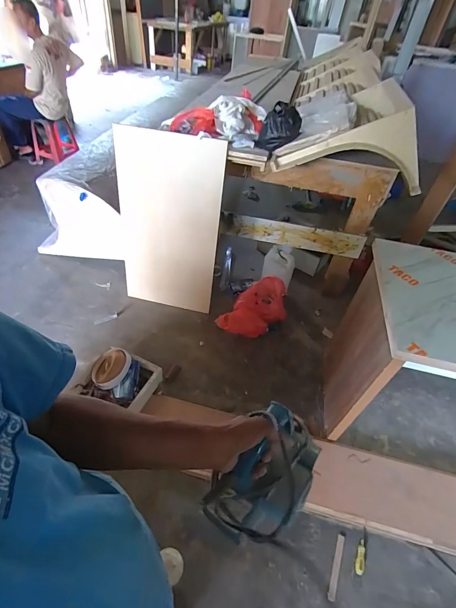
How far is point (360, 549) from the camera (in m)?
1.136
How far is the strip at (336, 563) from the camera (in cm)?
110.9
